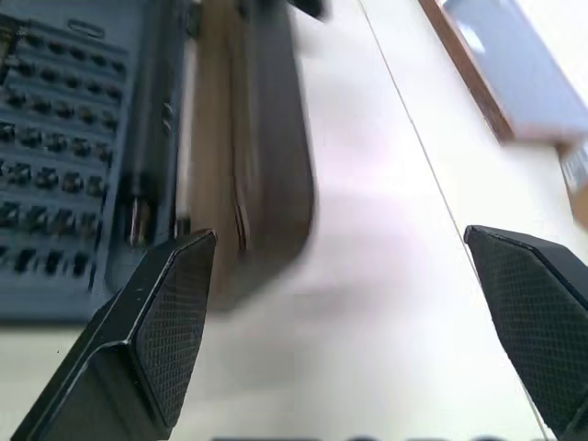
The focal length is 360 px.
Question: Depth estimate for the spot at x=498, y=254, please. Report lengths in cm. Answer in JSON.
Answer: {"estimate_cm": 8.4}

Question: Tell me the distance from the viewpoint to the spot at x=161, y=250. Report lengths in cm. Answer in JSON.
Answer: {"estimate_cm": 7.8}

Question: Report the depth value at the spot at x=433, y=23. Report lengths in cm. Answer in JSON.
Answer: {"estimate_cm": 40.3}

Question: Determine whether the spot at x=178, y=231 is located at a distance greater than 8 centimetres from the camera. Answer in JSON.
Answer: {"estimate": true}

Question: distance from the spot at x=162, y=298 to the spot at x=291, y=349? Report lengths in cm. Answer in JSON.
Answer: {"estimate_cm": 10.3}

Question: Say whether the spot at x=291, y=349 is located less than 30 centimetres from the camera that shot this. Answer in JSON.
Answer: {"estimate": true}

